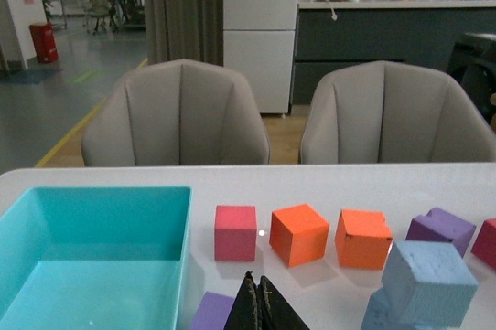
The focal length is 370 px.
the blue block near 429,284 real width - 0.088 m.
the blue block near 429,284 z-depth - 0.328 m.
